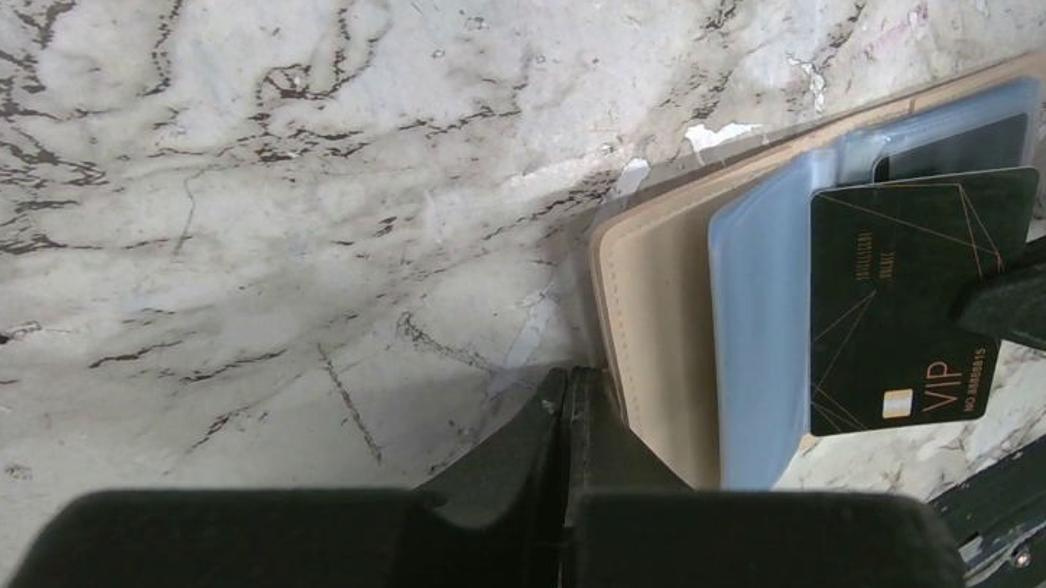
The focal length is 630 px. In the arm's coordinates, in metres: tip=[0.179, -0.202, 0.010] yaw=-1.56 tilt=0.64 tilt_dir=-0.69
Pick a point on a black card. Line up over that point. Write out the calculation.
Black card: at (912, 237)
Where the gripper would land: (565, 376)
Offset right in the image ≈ 0.090 m
Offset up in the image ≈ 0.029 m
Image right, in the arm's axes = (cos(yaw), sin(yaw)) = (cos(-1.56), sin(-1.56)) = (0.011, -1.000)
Image up, in the arm's axes = (-sin(yaw), cos(yaw)) = (1.000, 0.011)
Move = offset right × image right + offset up × image up = 0.090 × (0.011, -1.000) + 0.029 × (1.000, 0.011) = (0.030, -0.090) m
New position = tip + move = (0.179, -0.202) + (0.030, -0.090) = (0.209, -0.292) m
Length of the move = √(0.030² + (-0.090)²) = 0.095 m
Lined up already (within 0.02 m)? 0.095 ≥ 0.02, so no
